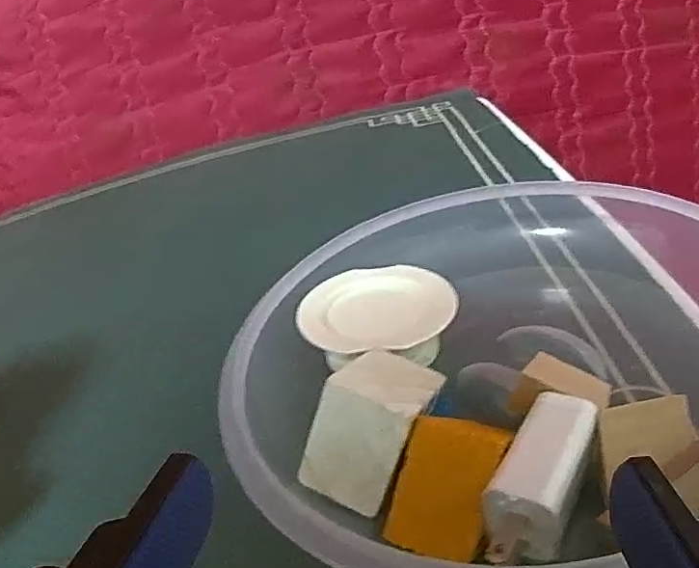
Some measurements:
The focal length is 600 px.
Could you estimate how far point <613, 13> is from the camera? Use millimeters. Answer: 610 millimeters.
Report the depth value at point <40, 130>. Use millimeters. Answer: 649 millimeters or so.
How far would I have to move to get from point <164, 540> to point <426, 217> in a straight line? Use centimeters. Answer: The distance is about 23.3 centimeters.
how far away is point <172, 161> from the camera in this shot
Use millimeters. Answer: Roughly 630 millimeters from the viewpoint.
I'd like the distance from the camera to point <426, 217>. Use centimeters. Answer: Approximately 29.8 centimeters.
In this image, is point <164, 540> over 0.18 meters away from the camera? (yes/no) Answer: no
